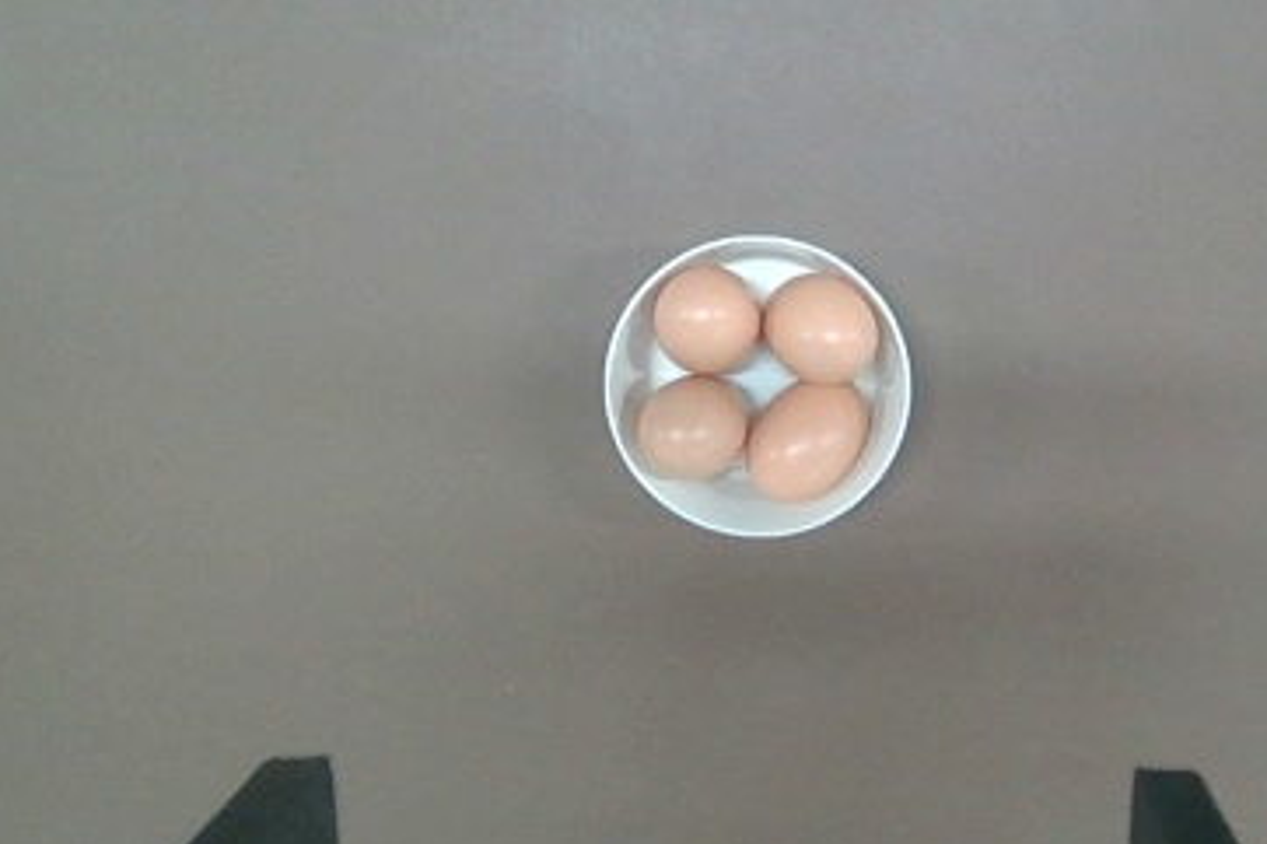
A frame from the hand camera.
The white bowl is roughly 12.0 cm across.
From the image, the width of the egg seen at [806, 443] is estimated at 5.3 cm.
